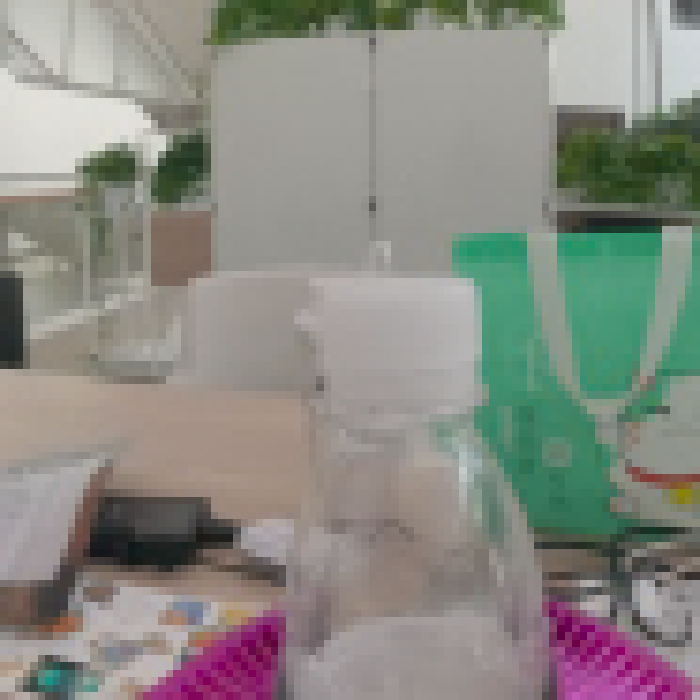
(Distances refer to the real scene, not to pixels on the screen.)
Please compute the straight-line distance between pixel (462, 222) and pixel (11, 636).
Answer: ~2.63 meters
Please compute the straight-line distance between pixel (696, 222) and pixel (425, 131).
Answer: ~1.22 meters
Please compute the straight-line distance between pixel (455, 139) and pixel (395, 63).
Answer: ~0.43 meters
